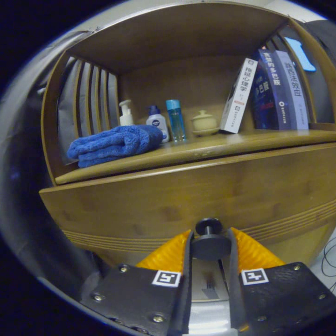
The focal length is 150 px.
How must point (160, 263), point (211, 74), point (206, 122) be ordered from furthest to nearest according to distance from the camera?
point (211, 74) → point (206, 122) → point (160, 263)

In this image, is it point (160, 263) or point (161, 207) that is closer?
point (160, 263)

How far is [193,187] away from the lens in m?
0.16

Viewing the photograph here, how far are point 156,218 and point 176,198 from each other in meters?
0.04

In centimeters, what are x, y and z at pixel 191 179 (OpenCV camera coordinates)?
(2.4, 1.4, 15.5)

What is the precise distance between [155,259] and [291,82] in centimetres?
41.6

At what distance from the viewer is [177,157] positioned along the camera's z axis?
0.593 feet

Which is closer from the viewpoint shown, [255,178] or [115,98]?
[255,178]

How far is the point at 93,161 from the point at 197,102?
39.4 cm

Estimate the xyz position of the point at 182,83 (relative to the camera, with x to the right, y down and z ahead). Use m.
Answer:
(0.027, -0.343, 0.465)

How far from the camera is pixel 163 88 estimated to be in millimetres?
484

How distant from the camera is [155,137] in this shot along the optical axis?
0.30m

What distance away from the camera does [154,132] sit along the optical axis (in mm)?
304

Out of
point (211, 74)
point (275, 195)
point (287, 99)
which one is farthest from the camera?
point (211, 74)

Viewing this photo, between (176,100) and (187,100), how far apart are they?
3.65 inches

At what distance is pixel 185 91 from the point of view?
0.47 m

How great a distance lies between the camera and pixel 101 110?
0.41 metres

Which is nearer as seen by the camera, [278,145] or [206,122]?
[278,145]

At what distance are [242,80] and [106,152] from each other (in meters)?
0.35

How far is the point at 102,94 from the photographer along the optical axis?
1.336 feet

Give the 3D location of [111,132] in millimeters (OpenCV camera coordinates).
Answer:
(-106, -73, 261)

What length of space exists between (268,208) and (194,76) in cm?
52.8

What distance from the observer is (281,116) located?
0.840 feet
